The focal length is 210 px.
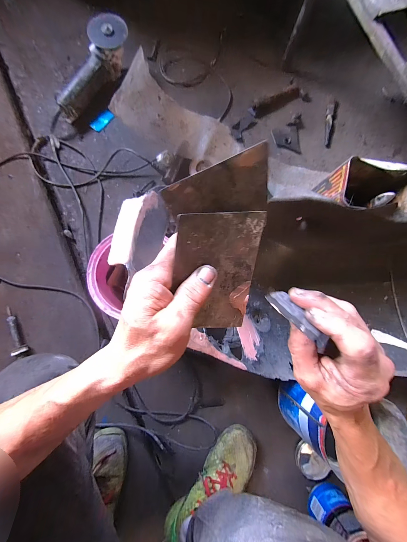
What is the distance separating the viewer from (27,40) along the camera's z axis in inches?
24.97

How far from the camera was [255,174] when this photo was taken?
8.44 inches

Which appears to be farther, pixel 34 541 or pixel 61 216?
pixel 61 216

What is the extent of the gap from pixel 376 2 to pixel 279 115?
0.850 feet

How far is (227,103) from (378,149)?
48.7 centimetres

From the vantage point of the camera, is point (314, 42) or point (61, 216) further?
point (314, 42)

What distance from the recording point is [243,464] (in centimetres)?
47.8

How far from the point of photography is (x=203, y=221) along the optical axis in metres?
0.174

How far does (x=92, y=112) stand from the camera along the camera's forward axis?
607 mm

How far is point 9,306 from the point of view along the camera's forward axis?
517mm

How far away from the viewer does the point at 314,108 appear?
679mm

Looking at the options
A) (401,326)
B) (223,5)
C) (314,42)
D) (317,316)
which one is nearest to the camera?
(317,316)

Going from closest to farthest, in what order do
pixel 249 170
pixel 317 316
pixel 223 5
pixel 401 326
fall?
pixel 317 316, pixel 249 170, pixel 401 326, pixel 223 5

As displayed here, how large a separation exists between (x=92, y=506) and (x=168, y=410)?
0.770 feet

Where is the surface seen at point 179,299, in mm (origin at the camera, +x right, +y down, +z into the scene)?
(-18, 22, 166)

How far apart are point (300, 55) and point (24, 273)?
113.1 centimetres

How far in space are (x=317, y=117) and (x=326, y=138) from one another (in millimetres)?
72

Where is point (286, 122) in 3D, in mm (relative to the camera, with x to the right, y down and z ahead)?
(252, -450, 654)

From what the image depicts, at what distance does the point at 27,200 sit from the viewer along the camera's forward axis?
57.2 cm

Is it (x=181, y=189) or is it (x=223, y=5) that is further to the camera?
(x=223, y=5)

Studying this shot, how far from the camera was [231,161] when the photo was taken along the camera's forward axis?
0.193 m

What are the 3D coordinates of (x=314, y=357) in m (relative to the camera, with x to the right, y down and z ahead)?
(0.098, 0.077, 0.188)

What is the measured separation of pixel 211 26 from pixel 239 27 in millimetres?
85
